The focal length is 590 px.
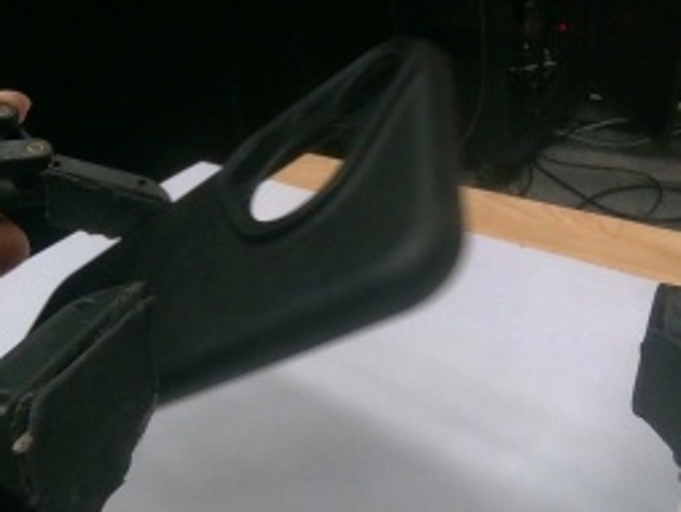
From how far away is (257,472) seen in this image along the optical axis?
31.5 cm

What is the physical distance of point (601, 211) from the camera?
5.244ft

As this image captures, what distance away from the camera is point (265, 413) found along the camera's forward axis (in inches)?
13.78

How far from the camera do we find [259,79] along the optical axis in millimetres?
1588

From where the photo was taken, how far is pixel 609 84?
1902 mm

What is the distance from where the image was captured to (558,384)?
33.1cm

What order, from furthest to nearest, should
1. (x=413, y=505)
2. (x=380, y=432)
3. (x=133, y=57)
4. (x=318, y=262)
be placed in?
(x=133, y=57)
(x=380, y=432)
(x=413, y=505)
(x=318, y=262)

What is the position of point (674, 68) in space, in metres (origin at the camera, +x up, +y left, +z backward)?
(0.478, -0.853, -1.515)

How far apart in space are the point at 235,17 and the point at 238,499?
139.7 cm

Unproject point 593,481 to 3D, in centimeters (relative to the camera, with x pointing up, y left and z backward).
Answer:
(-10.9, -12.2, -27.8)

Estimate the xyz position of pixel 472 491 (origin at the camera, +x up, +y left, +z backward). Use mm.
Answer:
(-117, -65, -284)

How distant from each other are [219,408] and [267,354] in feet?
0.874

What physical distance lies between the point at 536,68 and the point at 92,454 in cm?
189.0

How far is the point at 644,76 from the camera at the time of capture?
166.5cm

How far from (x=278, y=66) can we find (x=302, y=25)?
5.00 inches

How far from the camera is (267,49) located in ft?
5.191

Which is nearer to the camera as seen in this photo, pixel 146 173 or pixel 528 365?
pixel 528 365

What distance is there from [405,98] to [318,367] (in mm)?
276

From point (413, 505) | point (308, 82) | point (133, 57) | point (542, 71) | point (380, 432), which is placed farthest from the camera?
point (542, 71)

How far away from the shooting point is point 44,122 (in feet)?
3.770

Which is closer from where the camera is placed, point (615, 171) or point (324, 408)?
point (324, 408)

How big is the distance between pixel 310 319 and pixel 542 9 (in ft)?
6.640

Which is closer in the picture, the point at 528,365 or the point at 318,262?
the point at 318,262
